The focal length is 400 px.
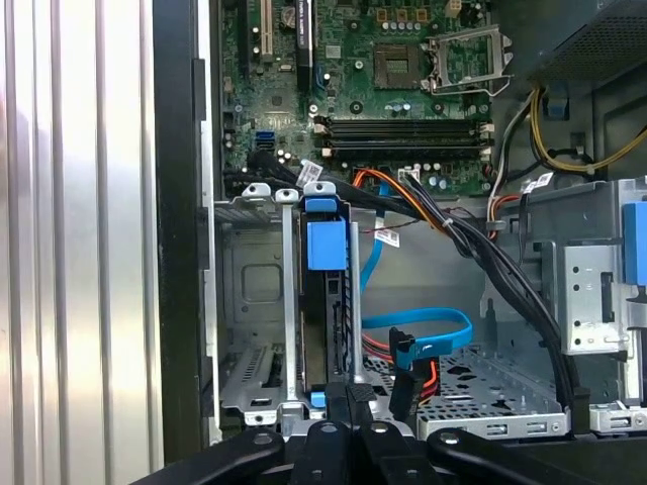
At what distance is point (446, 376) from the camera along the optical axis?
1.046ft

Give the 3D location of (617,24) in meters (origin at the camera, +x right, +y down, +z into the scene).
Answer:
(0.191, -0.145, 0.257)

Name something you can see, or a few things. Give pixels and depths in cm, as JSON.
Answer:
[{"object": "disk", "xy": [326, 314], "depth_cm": 22.3}]

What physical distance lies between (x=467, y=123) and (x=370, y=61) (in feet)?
0.343

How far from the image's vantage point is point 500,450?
0.108 metres

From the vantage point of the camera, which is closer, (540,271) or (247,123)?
(540,271)

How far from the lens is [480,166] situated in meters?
0.368

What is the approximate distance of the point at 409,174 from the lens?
13.26 inches

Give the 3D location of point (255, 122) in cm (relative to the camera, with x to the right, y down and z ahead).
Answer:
(-5.9, -11.1, 35.4)

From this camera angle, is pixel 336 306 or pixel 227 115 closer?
pixel 336 306

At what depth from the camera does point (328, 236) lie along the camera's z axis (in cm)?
21.7

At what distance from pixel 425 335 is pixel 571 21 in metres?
0.272

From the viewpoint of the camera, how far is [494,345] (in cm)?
37.4

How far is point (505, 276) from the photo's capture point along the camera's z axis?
0.269 meters

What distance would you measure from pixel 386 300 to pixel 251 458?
28.8cm

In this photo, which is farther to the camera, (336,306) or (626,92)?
(626,92)

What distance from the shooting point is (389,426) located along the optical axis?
0.393 ft

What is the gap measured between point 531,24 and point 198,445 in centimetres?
37.6
